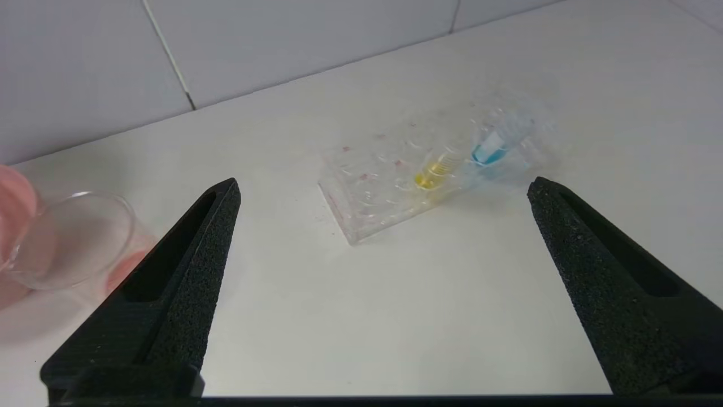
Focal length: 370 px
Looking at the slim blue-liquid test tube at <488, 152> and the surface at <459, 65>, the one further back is the surface at <459, 65>.
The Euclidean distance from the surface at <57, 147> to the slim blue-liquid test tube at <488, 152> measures 0.496 m.
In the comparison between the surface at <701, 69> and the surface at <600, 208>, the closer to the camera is the surface at <600, 208>.
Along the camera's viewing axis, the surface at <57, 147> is 0.428 m out.
